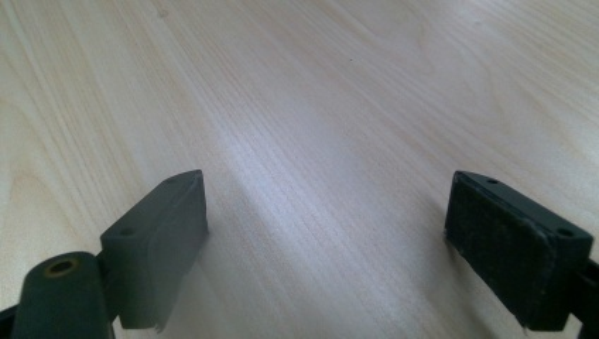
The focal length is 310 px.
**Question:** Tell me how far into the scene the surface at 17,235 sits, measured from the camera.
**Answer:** It's about 0.103m away.

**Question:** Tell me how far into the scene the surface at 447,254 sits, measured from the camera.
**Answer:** It's about 0.099m away.

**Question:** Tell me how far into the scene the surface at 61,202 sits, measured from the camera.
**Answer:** It's about 0.108m away.

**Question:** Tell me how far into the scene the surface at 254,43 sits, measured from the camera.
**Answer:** It's about 0.149m away.

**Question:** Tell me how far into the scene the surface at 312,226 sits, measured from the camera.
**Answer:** It's about 0.104m away.

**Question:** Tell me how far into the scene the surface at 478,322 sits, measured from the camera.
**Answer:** It's about 0.089m away.

